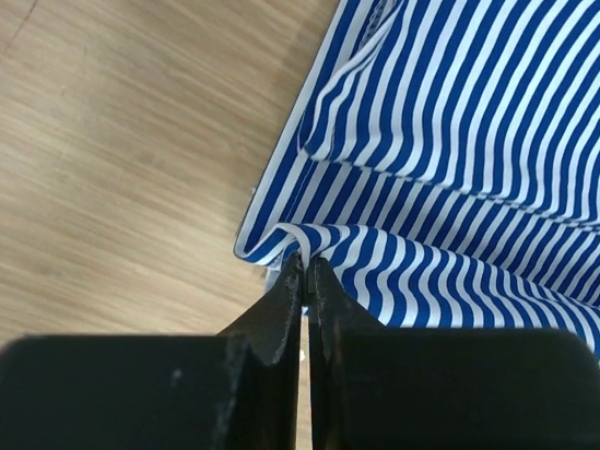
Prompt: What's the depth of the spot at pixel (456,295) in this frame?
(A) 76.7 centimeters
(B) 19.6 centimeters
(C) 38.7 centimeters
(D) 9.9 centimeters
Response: B

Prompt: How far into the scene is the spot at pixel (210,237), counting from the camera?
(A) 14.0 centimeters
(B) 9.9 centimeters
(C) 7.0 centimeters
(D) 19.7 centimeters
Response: D

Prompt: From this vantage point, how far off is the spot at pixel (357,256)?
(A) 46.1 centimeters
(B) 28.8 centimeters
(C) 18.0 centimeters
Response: C

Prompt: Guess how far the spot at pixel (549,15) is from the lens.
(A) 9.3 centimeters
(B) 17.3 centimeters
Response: B

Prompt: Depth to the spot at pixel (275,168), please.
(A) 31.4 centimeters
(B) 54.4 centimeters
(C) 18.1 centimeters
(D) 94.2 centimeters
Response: C

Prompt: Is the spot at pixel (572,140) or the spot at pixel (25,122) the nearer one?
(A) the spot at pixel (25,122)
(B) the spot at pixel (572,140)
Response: A

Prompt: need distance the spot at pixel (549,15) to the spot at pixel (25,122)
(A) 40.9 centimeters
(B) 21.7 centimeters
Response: B

